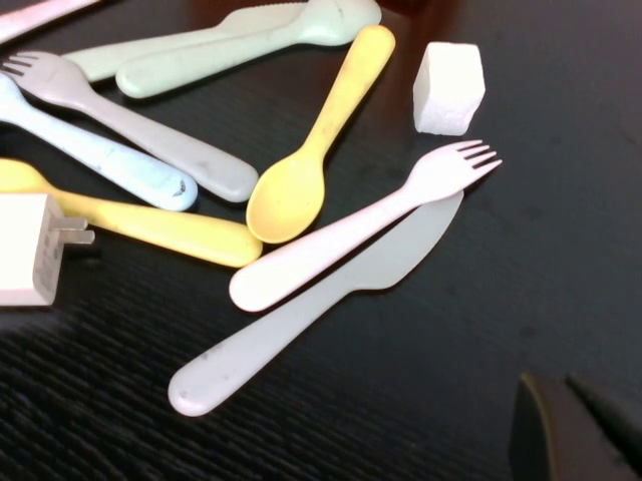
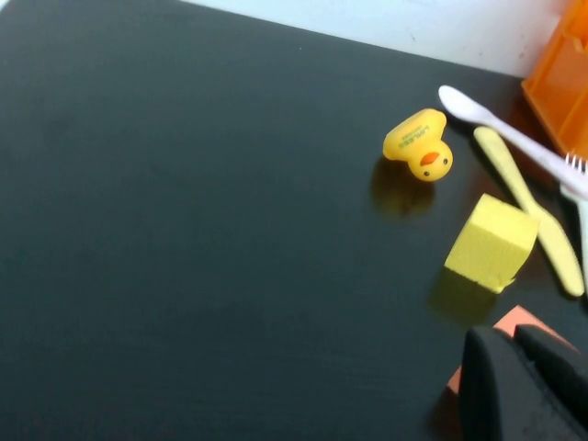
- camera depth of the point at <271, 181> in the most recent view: 354 millimetres
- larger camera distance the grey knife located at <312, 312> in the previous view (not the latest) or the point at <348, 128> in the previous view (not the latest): the point at <348, 128> in the previous view (not the latest)
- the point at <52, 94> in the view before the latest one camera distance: 312 millimetres
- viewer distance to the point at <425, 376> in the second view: 263 millimetres
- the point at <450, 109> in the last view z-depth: 483 millimetres
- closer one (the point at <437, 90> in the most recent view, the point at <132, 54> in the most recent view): the point at <132, 54> in the most recent view
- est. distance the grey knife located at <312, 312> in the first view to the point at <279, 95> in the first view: 129 millimetres
